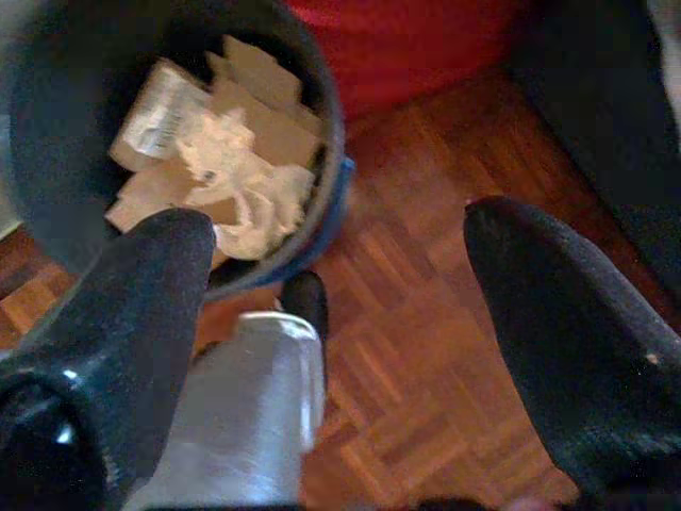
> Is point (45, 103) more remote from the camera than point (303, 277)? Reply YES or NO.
NO
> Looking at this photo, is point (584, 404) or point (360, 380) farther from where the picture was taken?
point (360, 380)
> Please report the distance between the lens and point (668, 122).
~39.9 cm
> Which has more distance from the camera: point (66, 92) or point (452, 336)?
point (452, 336)
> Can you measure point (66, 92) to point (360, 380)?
~48.9 cm
